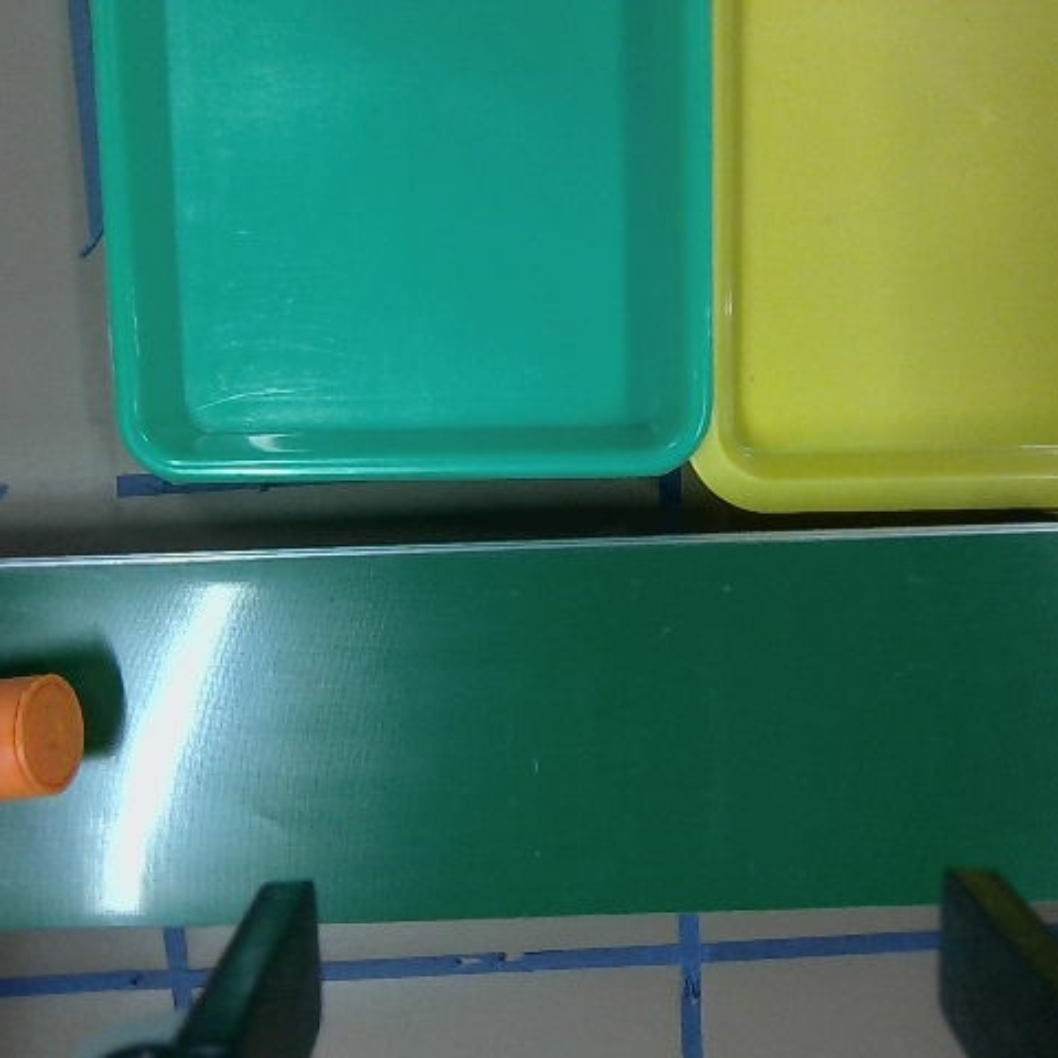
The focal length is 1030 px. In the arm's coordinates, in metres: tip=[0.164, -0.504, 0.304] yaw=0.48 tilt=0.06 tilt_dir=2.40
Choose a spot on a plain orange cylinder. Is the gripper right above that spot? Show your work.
Plain orange cylinder: at (1, 739)
Spot straight below the gripper: (593, 644)
Error right in the image ≈ -0.218 m
Error up in the image ≈ -0.025 m
Image right, in the arm's axes = (cos(yaw), sin(yaw)) = (cos(0.48), sin(0.48)) = (0.887, 0.462)
Image up, in the arm's axes = (-sin(yaw), cos(yaw)) = (-0.462, 0.887)
Move = error right × image right + error up × image up = -0.218 × (0.887, 0.462) + (-0.025) × (-0.462, 0.887) = (-0.182, -0.123) m
Target = tip + move = (0.164, -0.504) + (-0.182, -0.123) = (-0.018, -0.627) m
Length of the move = √((-0.182)² + (-0.123)²) = 0.220 m
Lined up (within 0.02 m)? 0.220 ≥ 0.02, so no
